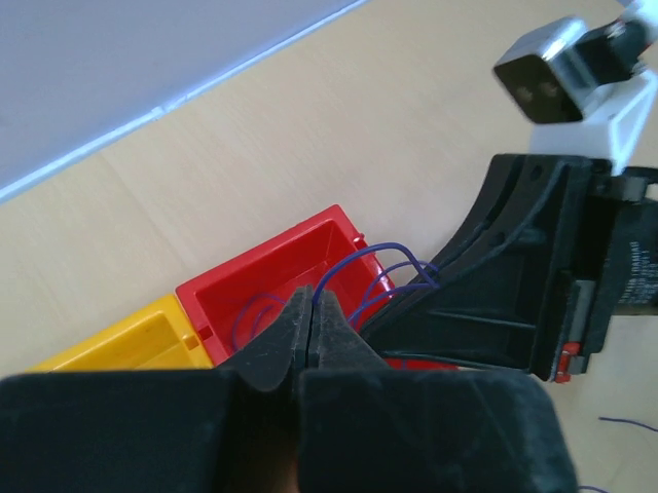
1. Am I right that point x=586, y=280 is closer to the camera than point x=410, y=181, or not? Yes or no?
yes
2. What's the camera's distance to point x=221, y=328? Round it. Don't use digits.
thirty centimetres
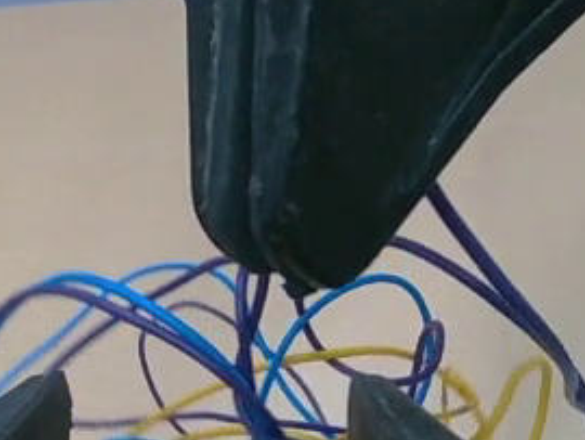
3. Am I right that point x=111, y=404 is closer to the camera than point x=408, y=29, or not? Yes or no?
no
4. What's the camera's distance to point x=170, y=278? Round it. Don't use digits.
forty-nine centimetres
